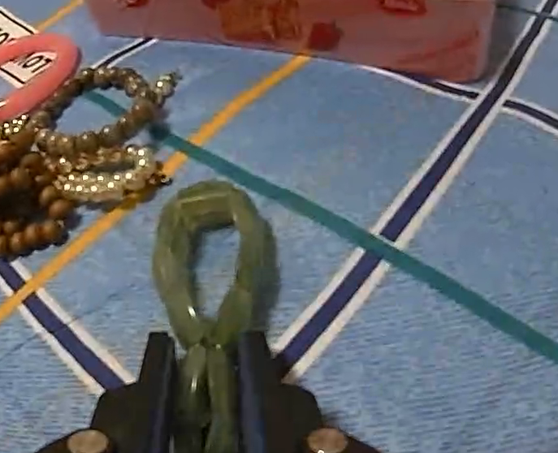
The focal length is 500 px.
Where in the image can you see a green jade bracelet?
(214,237)

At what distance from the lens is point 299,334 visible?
0.127 meters

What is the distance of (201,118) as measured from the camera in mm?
183

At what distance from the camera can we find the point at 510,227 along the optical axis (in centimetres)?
13.7

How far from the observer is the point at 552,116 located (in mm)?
159

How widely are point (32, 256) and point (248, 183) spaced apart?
0.078m

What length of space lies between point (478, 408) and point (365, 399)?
0.029 meters

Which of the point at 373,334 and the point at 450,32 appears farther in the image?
the point at 450,32

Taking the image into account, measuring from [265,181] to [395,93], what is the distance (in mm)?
62

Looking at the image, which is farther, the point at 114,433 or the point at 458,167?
the point at 458,167

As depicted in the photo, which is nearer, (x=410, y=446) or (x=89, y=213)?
(x=410, y=446)

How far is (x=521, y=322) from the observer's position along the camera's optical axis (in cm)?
12.0

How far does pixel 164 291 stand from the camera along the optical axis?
0.131 m

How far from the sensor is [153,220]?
158 mm

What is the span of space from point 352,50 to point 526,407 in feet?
0.474

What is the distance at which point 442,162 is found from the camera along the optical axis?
155 millimetres

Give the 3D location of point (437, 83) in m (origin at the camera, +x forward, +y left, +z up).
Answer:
(0.179, -0.062, 0.054)

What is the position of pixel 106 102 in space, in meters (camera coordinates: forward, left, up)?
(0.199, 0.072, 0.053)
